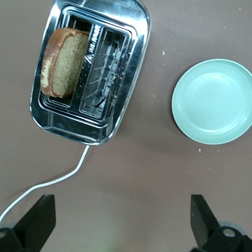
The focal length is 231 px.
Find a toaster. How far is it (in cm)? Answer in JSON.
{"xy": [125, 56], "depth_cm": 34.7}
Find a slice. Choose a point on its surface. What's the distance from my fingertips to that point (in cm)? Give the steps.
Where the fingertips would meet: pixel (124, 199), depth ≈ 16.4 cm
Slice: pixel (63, 63), depth ≈ 33.2 cm
Ahead = object depth - fingertip depth = 33.2 - 16.4 = 16.8 cm
Right of the fingertips ≈ -9.8 cm
Down from the fingertips ≈ -13.3 cm
Distance = sqrt(ahead^2 + right^2 + down^2) = sqrt(16.8^2 + (-9.8)^2 + (-13.3)^2) = 23.6 cm
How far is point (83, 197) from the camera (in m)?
0.618
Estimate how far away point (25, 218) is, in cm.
12.0
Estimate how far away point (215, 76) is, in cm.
52.0
